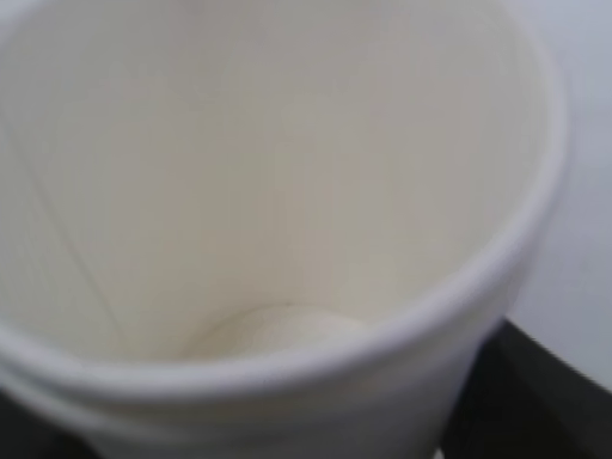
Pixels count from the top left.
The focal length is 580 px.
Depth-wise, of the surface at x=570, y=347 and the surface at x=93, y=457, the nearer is the surface at x=93, y=457.
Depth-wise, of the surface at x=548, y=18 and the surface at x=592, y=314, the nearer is the surface at x=592, y=314.
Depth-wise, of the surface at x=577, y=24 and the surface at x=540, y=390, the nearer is the surface at x=540, y=390.
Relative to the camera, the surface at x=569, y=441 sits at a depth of 6.7 cm.
